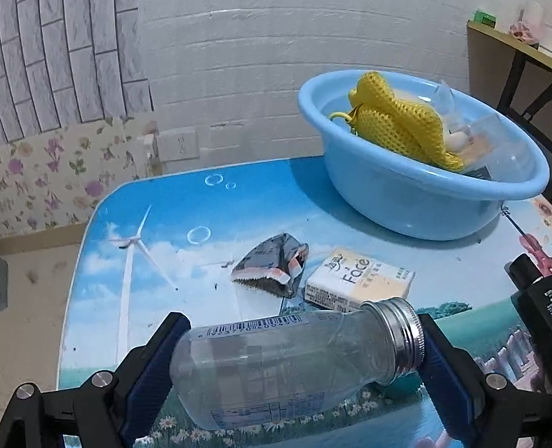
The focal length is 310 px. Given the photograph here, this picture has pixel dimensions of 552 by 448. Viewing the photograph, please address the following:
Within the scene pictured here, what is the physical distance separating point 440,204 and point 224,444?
215 mm

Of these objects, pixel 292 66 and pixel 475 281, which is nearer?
pixel 475 281

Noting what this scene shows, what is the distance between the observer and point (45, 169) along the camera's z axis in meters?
0.738

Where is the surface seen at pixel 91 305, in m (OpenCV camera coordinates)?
(-0.150, 0.064, 0.207)

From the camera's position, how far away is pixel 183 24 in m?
0.569

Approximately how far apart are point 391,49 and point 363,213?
2.194 feet

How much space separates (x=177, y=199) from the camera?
0.976 feet

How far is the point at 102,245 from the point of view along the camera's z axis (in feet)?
0.830

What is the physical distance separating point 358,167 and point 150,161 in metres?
0.742

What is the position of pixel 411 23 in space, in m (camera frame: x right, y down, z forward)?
(0.350, -0.544, 0.625)

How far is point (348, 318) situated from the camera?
9.8cm

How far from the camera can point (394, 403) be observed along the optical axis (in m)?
0.154

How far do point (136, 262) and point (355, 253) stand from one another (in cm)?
17.9

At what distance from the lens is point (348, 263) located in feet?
0.676

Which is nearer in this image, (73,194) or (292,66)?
(292,66)

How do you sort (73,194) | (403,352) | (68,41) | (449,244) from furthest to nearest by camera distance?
(73,194), (68,41), (449,244), (403,352)

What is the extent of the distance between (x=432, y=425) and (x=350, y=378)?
4.60 inches

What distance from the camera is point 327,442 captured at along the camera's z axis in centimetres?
14.0

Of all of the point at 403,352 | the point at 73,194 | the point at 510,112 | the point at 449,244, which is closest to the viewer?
the point at 403,352

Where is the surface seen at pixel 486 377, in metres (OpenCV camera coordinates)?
(0.058, 0.043, 0.061)

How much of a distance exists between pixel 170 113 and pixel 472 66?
916 millimetres

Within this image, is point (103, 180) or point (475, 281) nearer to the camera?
point (475, 281)

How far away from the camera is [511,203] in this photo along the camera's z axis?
0.984 ft
